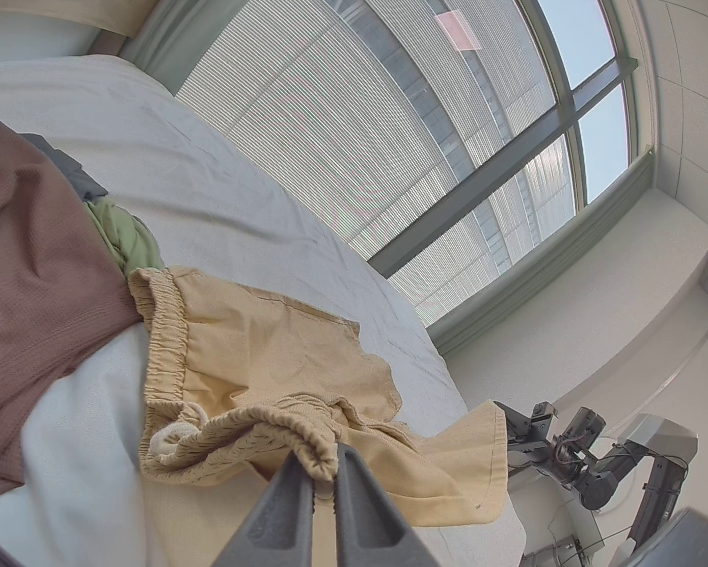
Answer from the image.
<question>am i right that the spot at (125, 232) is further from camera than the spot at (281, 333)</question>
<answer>No.</answer>
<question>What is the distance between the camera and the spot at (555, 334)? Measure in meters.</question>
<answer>Around 1.76 m.</answer>
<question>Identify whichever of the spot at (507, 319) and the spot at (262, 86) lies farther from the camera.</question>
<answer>The spot at (507, 319).</answer>
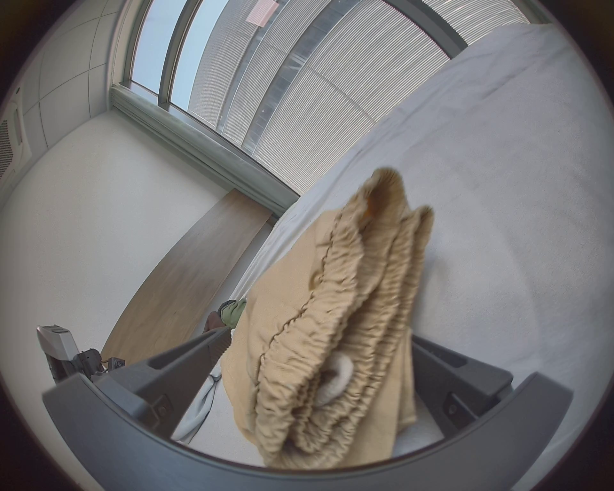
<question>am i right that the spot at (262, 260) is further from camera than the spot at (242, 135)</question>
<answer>No.</answer>
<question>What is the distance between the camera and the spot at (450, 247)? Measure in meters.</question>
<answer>Around 0.09 m.</answer>
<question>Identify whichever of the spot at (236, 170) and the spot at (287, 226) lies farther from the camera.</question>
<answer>The spot at (236, 170).</answer>
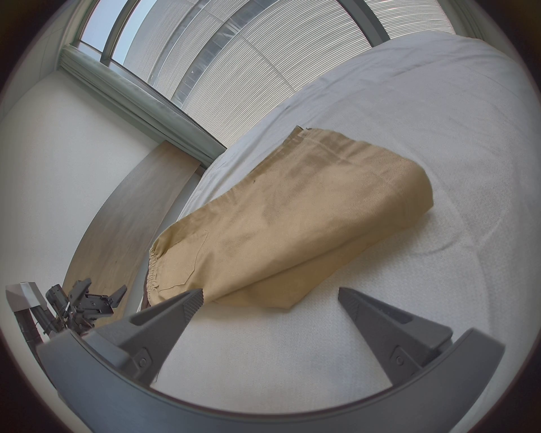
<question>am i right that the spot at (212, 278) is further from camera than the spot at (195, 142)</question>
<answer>No.</answer>
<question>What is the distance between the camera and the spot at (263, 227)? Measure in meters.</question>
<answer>Around 0.14 m.</answer>
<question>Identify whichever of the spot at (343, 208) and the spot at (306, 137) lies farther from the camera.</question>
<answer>The spot at (306, 137).</answer>
